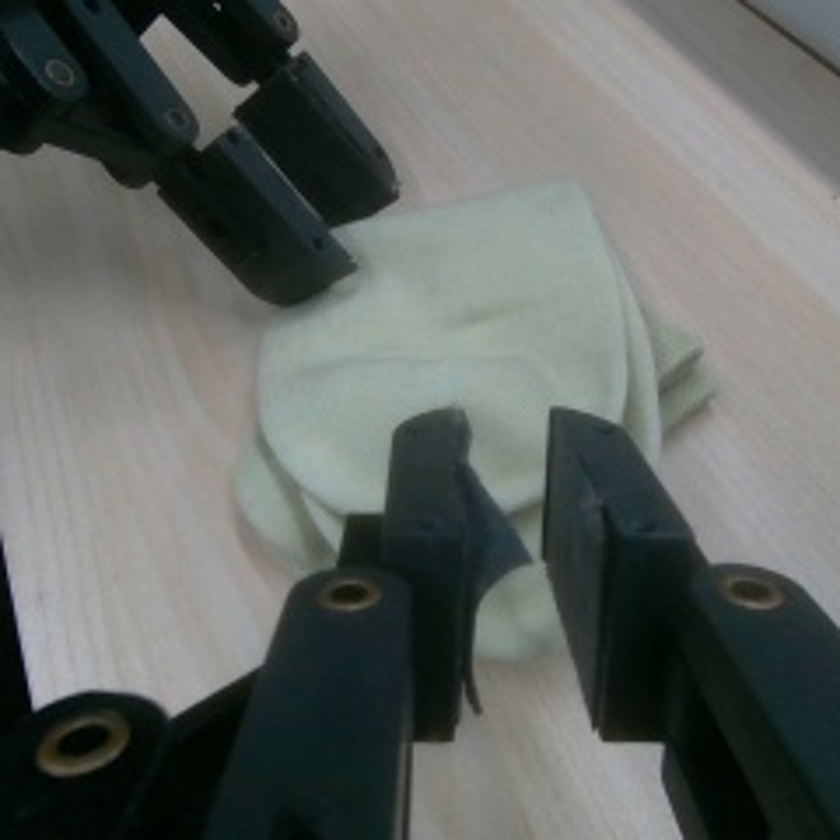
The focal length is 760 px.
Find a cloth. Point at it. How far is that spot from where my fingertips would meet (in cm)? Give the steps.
Where the fingertips would meet: at (492, 464), depth ≈ 11.2 cm
Cloth: at (488, 320), depth ≈ 16.6 cm
Forward = object depth - fingertip depth = 16.6 - 11.2 = 5.4 cm
Right of the fingertips ≈ 0.3 cm
Down from the fingertips ≈ -2.8 cm
Total distance = √(forward² + right² + down²) = √(5.4² + 0.3² + (-2.8)²) = 6.1 cm
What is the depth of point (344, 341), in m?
0.172
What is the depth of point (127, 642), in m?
0.148
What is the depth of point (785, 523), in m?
0.150
